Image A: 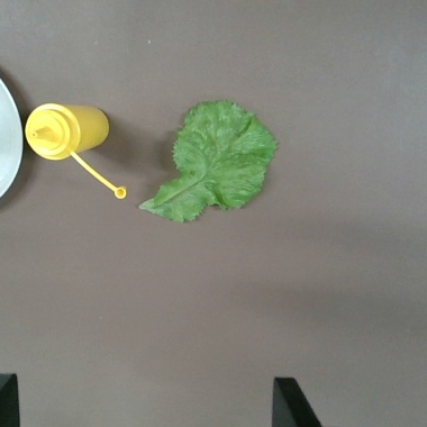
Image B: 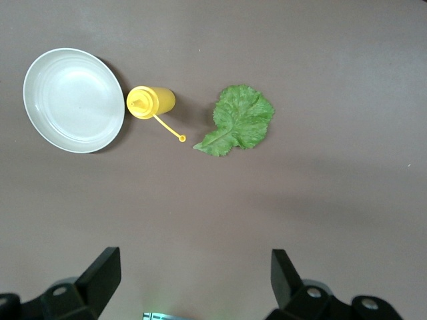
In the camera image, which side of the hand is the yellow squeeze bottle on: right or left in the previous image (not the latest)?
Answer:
left
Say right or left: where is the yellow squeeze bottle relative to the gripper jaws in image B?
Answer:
left
